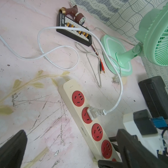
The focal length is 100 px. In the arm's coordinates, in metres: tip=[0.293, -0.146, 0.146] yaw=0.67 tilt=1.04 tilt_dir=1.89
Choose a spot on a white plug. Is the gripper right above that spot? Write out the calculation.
White plug: at (93, 113)
Going straight down, the gripper lands at: (39, 134)
Error right in the image ≈ 0.111 m
Error up in the image ≈ 0.040 m
Image right, in the arm's axes = (cos(yaw), sin(yaw)) = (cos(0.67), sin(0.67)) = (0.784, 0.621)
Image up, in the arm's axes = (-sin(yaw), cos(yaw)) = (-0.621, 0.784)
Move = error right * image right + error up * image up = 0.111 * (0.784, 0.621) + 0.040 * (-0.621, 0.784) = (0.062, 0.100) m
Target = tip + move = (0.293, -0.146) + (0.062, 0.100) = (0.355, -0.046) m
Length of the move = sqrt(0.062^2 + 0.100^2) = 0.118 m
Lined up (within 0.02 m)? 0.118 >= 0.02, so no
